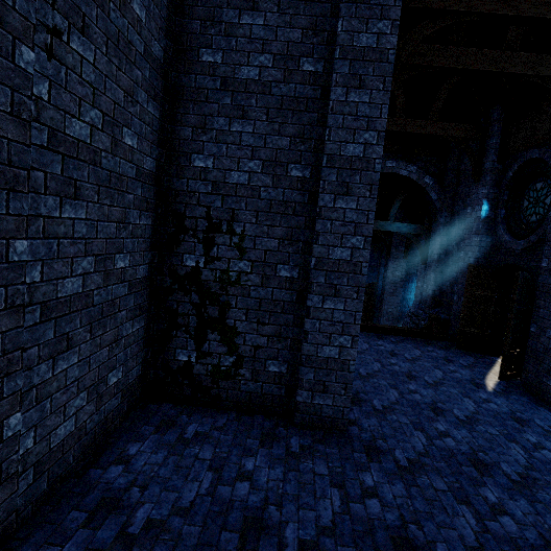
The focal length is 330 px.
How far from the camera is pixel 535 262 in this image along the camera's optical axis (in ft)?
26.3

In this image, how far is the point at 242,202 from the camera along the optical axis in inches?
204

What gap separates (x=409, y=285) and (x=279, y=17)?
57.6 feet

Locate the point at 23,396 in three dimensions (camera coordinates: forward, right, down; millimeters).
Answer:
(3062, -2209, 1055)

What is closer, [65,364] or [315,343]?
[65,364]

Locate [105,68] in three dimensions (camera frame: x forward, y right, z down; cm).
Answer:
(358, -181, -222)

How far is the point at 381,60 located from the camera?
177 inches

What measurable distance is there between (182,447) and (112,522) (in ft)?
4.04

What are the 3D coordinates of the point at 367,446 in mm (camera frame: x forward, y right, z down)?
(4904, 1361, 2485)

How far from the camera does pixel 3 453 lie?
2.93 m

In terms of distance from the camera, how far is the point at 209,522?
344 centimetres

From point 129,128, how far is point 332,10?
339cm

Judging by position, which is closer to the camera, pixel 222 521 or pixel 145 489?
pixel 222 521

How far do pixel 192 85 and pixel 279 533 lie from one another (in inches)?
229

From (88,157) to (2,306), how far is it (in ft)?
5.47

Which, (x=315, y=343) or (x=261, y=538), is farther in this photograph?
(x=315, y=343)

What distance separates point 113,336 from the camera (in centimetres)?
442

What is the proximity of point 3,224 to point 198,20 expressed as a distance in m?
4.22

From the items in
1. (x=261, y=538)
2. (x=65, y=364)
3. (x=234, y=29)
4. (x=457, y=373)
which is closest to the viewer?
(x=261, y=538)

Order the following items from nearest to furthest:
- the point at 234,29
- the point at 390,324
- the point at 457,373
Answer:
the point at 234,29 < the point at 457,373 < the point at 390,324

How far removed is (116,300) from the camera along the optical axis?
4.38 meters

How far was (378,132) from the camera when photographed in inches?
182

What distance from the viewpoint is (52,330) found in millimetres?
3315
